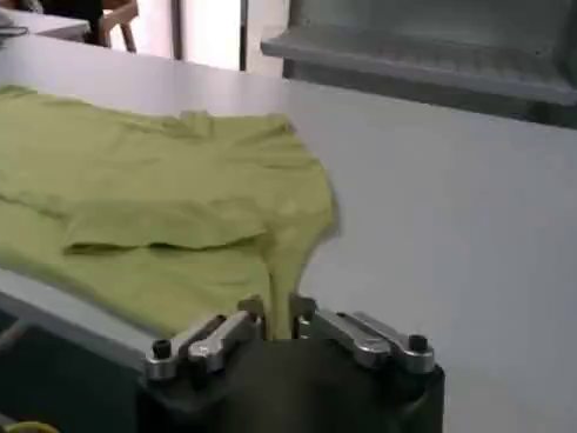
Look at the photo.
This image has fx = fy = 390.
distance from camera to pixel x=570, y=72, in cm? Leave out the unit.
120.3

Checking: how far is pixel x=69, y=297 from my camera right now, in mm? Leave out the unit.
263

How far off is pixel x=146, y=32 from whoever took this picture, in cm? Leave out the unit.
206.2

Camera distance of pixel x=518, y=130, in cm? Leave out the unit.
60.3

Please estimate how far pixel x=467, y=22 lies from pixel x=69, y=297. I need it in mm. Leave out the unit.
1506

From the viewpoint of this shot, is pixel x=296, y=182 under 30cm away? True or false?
False

